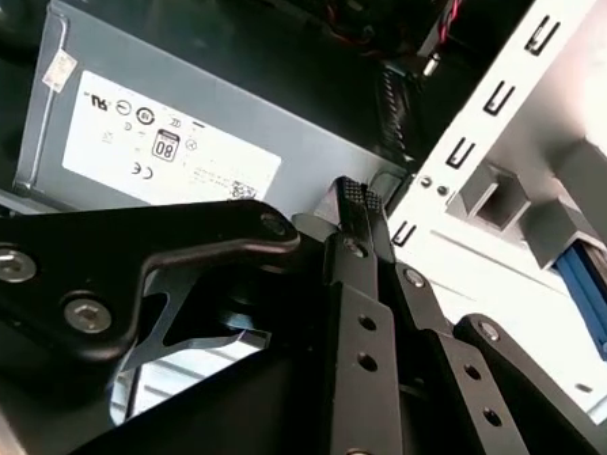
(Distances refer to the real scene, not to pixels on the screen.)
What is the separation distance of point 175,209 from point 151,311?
0.068ft

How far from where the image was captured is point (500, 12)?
174 millimetres

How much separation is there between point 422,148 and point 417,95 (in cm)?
7.2

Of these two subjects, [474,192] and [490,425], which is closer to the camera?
[490,425]

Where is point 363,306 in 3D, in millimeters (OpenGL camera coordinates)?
(11, -15, -99)

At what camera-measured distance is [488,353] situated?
0.110 m

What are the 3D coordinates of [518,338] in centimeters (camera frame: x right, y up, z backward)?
(18.6, -9.6, -45.3)

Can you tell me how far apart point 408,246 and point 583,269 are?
0.187 metres

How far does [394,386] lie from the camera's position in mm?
81

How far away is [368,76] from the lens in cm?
29.3

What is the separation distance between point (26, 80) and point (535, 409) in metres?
0.334

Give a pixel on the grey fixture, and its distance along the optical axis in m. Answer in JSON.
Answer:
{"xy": [595, 102], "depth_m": 0.339}

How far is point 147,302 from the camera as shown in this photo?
94 millimetres

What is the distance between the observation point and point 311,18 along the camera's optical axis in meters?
0.307

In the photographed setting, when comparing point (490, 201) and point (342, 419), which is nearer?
point (342, 419)

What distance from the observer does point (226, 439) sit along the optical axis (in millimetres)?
69

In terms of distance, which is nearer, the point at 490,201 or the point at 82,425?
the point at 82,425

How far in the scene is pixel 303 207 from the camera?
0.217 metres
